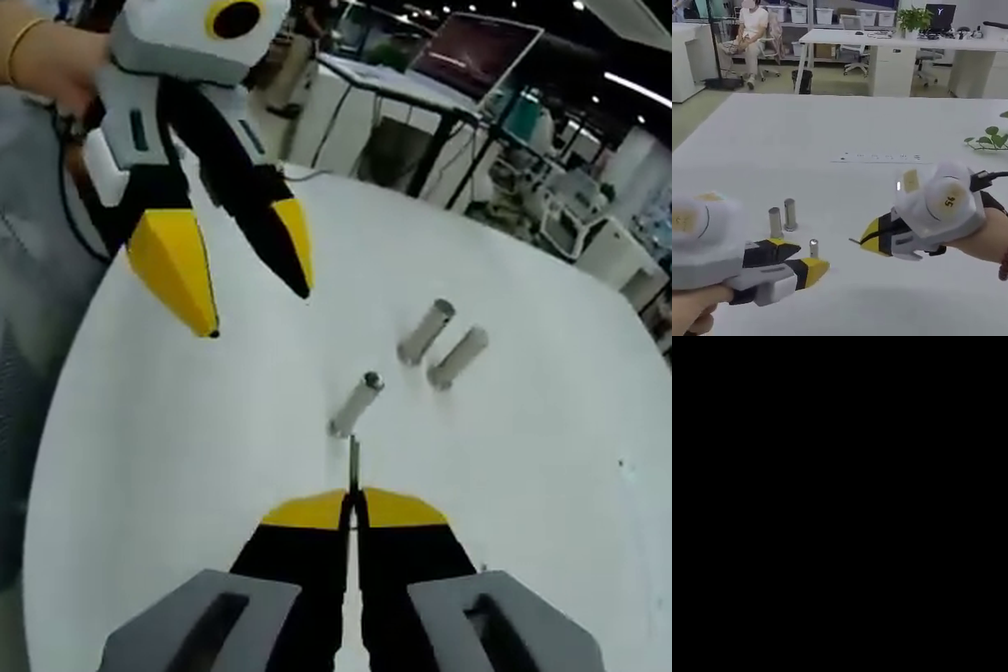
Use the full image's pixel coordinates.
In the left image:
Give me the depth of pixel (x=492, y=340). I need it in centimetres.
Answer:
Roughly 37.0 cm.
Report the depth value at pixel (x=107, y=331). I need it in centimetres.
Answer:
Roughly 22.1 cm.
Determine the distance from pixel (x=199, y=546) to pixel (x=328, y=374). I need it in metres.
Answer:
Roughly 0.157 m.
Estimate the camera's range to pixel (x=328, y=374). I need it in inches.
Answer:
Roughly 10.5 in.
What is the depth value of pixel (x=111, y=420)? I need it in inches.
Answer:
Roughly 7.2 in.
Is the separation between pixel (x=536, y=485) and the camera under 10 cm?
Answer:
Nope.
